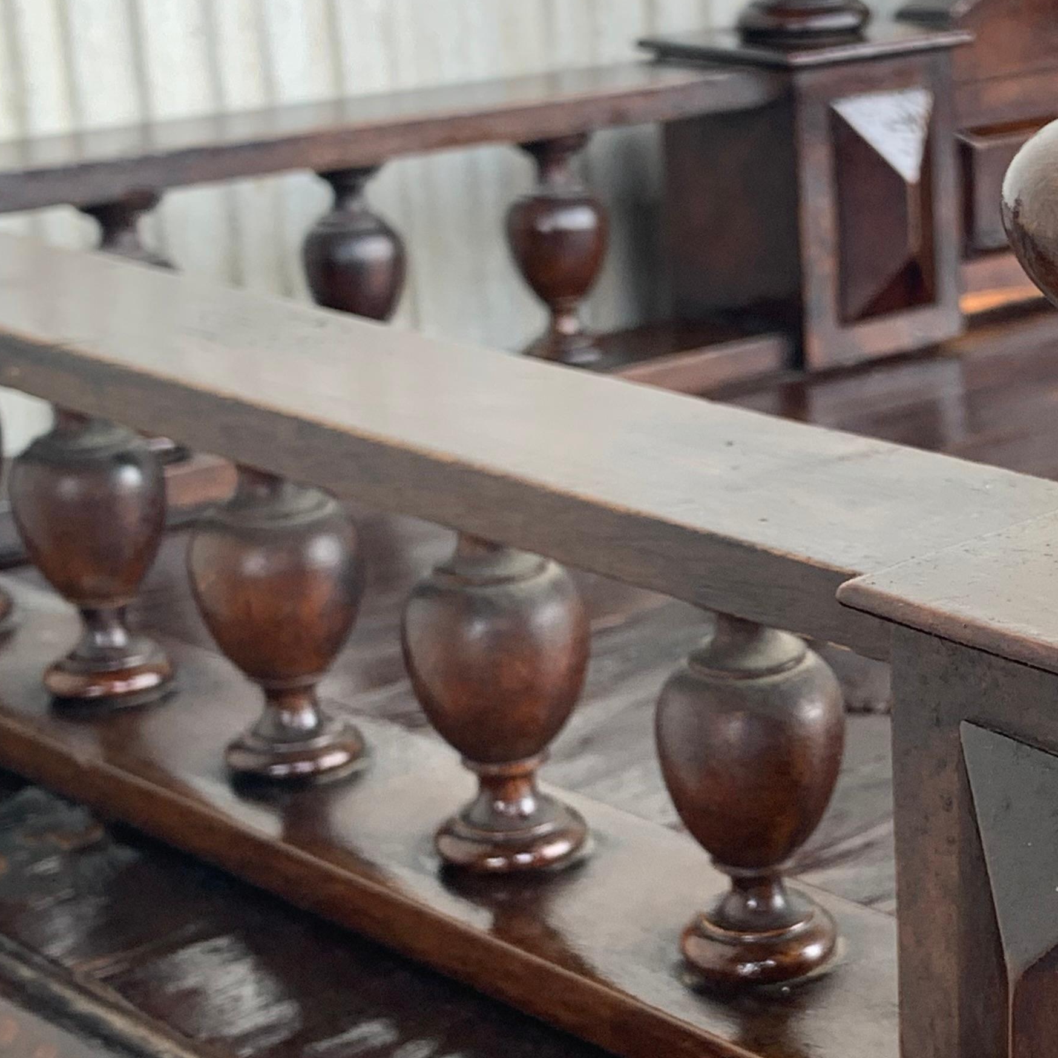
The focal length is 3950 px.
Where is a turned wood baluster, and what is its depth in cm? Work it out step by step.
Location: (751, 798)
Edge pixels: (746, 622), (756, 988)
Size in pixels = √((756 - 746)² + (988 - 622)²) = 366 px
Physical size ≈ 5.9 cm
Depth = focal length × physical size / size in pixels = 3950 × 5.9 / 366 = 63.7 cm
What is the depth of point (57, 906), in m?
0.727
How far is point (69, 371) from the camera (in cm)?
70.3
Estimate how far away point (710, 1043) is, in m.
0.632
